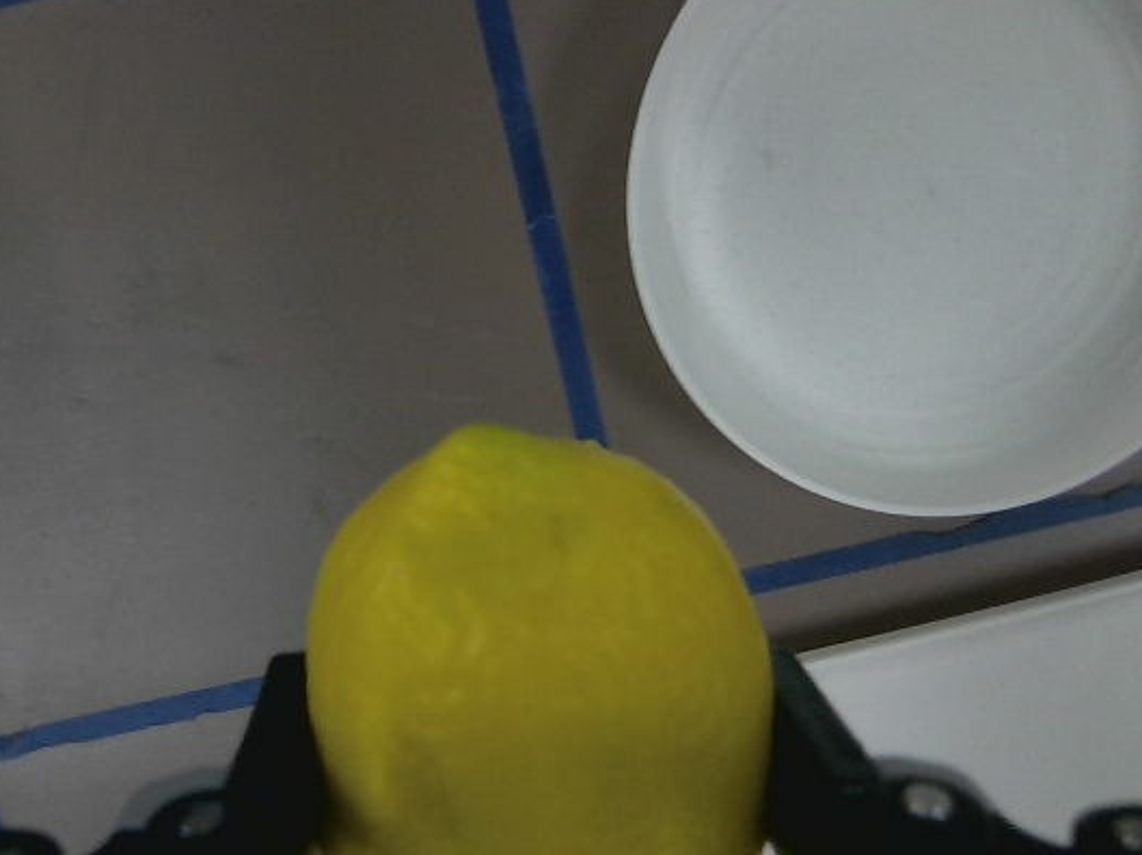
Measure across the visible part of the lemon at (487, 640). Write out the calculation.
Physical size ≈ 6.3 cm
Edge pixels: (309, 640), (765, 640)
Size in pixels = 765 − 309 = 456 px
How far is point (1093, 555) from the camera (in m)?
0.345
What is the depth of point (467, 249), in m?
0.316
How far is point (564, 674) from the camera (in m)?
0.124
